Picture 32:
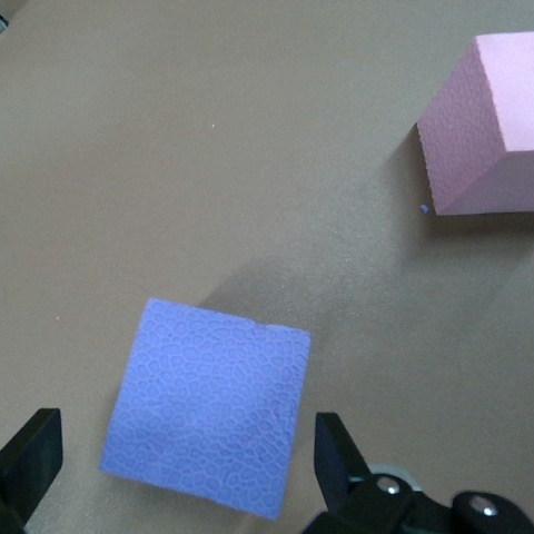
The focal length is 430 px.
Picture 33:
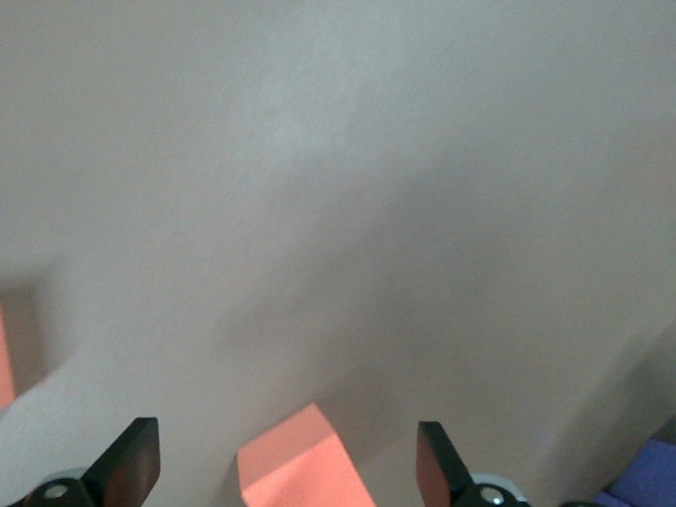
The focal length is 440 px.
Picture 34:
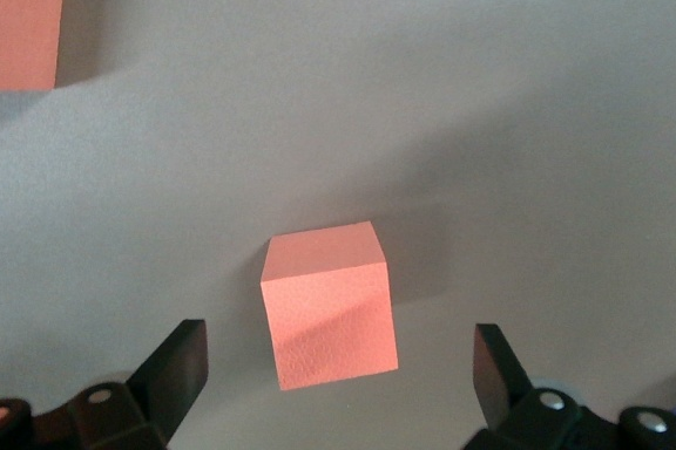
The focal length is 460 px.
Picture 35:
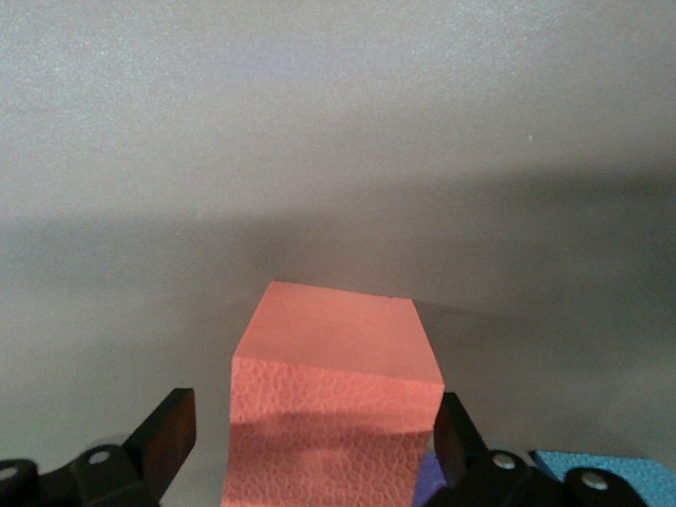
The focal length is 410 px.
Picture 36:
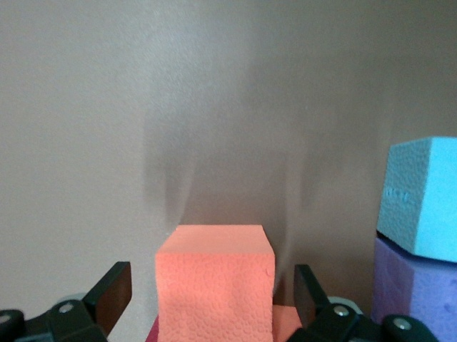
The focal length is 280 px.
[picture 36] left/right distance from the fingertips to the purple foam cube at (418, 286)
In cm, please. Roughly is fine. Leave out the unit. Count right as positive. +10
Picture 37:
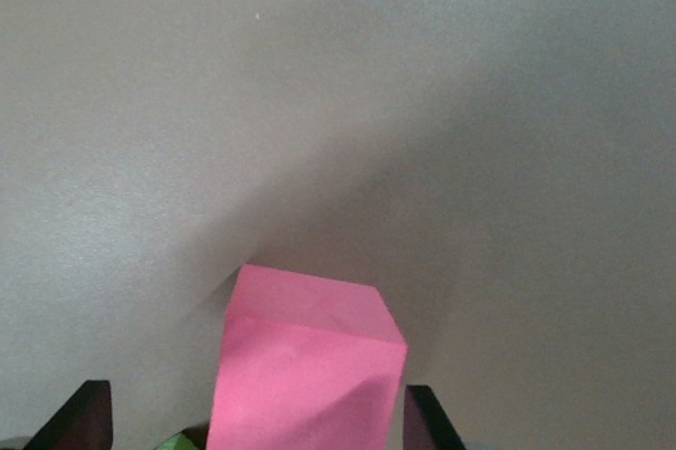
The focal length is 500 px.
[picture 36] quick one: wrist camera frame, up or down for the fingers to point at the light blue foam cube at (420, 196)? up
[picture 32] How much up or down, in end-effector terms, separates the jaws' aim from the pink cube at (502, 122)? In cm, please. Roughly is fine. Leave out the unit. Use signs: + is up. +12
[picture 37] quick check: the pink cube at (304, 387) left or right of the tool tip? right
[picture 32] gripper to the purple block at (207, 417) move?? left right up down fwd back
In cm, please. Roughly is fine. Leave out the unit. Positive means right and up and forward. +1, +2, -2
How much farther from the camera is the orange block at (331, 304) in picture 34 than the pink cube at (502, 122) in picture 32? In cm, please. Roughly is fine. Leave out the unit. 4
